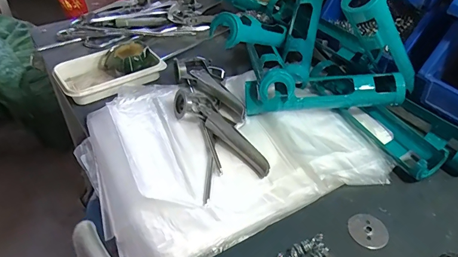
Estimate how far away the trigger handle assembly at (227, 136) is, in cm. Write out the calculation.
Endpoints: (177, 90), (267, 173)
Physical size ≈ 17.8 cm
Size in the image = √((267 − 177)² + (173 − 90)²) = 122 px
Focal length ≈ 350 px
Distance from the camera = focal length × physical size ÷ size in the image = 350 × 17.8 ÷ 122 = 51.1 cm
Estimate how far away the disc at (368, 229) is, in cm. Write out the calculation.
Endpoints: (348, 231), (388, 231)
Physical size ≈ 4.8 cm
Size in the image = 388 − 348 = 40 px
Distance from the camera = focal length × physical size ÷ size in the image = 350 × 4.8 ÷ 40 = 42.0 cm
